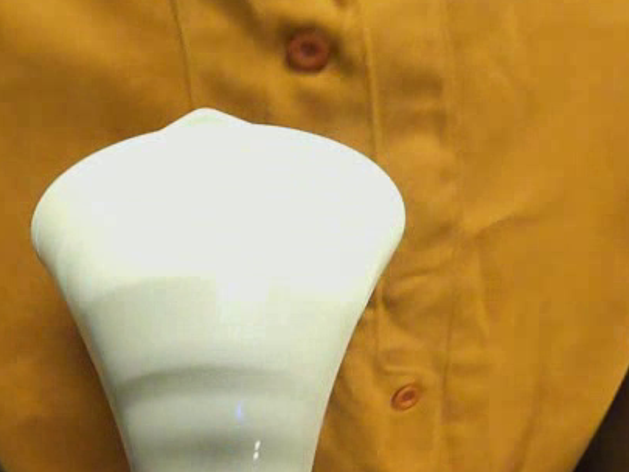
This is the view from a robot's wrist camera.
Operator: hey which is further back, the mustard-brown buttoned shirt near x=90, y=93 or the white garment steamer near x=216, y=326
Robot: The mustard-brown buttoned shirt
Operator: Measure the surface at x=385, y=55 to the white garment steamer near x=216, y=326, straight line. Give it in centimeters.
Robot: 12.7 centimeters
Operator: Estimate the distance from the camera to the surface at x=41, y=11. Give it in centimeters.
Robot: 15.1 centimeters
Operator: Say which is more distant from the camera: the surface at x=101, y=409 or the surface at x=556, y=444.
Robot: The surface at x=556, y=444
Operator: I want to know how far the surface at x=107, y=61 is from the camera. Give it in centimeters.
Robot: 16.3 centimeters
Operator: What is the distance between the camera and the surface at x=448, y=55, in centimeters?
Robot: 17.4 centimeters
